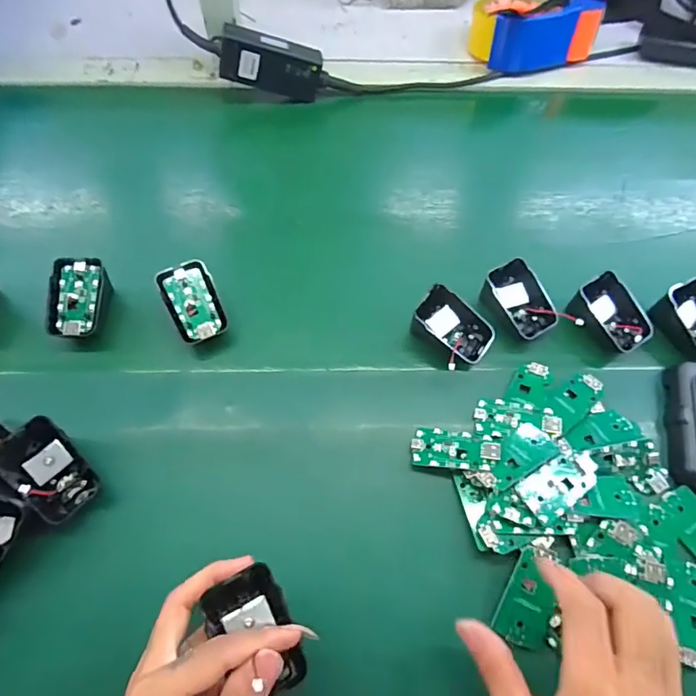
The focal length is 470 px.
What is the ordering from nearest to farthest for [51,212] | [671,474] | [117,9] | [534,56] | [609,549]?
1. [609,549]
2. [671,474]
3. [51,212]
4. [534,56]
5. [117,9]

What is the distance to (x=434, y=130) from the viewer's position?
0.672 meters

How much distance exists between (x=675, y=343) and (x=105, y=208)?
0.576 m

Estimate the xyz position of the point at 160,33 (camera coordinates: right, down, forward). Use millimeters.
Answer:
(-277, -466, 699)

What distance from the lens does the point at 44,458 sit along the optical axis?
334mm

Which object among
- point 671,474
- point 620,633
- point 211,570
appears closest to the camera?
point 620,633

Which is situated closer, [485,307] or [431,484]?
[431,484]

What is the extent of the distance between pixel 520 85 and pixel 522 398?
49.4 centimetres

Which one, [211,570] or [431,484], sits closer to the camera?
[211,570]

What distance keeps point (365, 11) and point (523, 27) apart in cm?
24.4

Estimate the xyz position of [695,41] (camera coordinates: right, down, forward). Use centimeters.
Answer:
(47.8, -42.1, 64.9)

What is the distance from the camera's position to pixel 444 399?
392 millimetres

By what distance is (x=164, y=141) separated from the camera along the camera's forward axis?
1.847 feet

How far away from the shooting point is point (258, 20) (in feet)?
2.238

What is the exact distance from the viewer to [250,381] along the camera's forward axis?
398 mm

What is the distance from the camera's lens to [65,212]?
19.39 inches

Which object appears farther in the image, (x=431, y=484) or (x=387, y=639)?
(x=431, y=484)

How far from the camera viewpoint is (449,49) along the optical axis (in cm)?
63.9

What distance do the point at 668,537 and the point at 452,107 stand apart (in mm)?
578

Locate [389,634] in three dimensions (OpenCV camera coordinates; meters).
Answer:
(0.028, 0.193, 0.318)

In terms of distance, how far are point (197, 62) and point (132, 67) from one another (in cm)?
8.9

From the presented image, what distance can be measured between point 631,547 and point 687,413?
0.402ft

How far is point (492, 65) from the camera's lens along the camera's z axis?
0.630 metres
